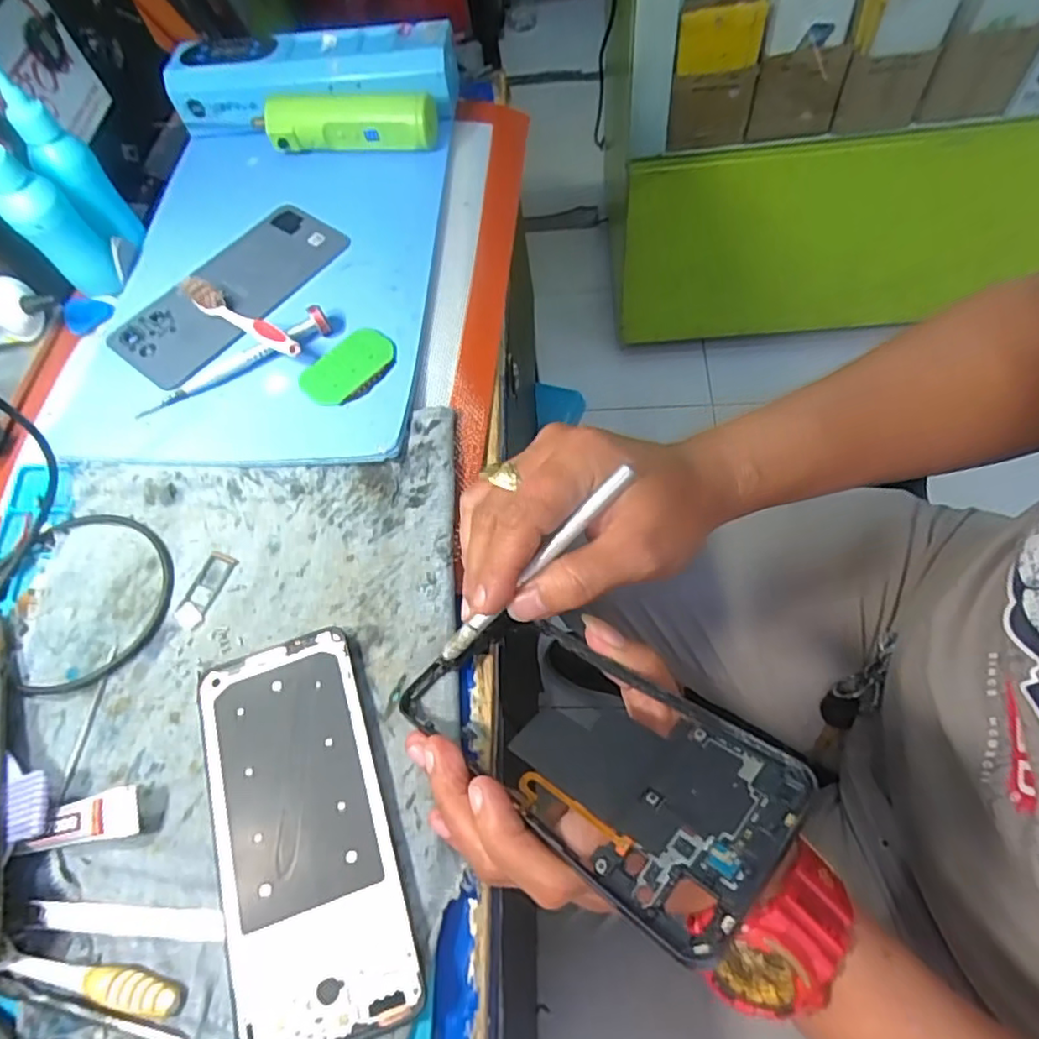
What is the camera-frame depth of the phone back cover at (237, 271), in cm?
40.4
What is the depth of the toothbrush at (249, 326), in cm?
37.3
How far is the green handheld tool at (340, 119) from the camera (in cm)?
44.3
